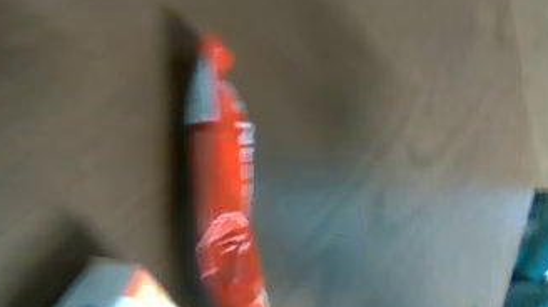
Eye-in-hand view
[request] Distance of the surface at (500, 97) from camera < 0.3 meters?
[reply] no
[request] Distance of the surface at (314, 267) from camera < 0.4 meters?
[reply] yes
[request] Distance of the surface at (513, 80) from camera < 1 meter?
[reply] yes
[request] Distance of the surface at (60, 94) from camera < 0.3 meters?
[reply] yes
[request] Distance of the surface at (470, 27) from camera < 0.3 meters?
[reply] no
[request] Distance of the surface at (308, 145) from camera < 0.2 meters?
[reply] no
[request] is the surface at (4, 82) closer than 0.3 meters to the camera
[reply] yes
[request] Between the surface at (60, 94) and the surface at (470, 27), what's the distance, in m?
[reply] about 0.478 meters
